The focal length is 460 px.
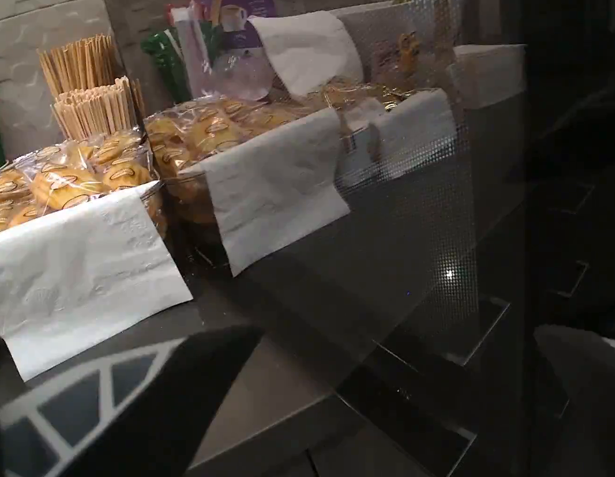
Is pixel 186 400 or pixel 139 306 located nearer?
pixel 186 400

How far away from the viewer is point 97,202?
0.386m

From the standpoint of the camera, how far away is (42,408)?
0.075 meters

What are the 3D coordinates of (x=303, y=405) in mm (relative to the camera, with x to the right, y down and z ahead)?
(-5, 111, 309)

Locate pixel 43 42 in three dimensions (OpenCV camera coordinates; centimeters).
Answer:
(-39.0, -27.7, 65.3)

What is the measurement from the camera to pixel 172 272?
0.423 m

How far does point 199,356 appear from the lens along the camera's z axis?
0.314 ft

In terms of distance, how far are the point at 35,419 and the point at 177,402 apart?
0.081 ft

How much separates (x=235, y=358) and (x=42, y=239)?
32.9cm

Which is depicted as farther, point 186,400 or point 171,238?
point 171,238

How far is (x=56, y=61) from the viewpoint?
25.63 inches

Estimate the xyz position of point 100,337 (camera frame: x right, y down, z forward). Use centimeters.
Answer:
(-18.1, 8.6, 41.5)

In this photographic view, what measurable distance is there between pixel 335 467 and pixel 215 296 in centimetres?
18.4

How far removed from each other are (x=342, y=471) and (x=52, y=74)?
65.0cm

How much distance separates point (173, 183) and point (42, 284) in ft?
0.441

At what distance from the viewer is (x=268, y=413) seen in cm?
31.0

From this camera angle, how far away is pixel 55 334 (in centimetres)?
40.3

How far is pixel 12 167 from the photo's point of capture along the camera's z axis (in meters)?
0.500

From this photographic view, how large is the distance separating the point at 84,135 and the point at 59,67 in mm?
173

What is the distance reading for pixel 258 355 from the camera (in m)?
0.359
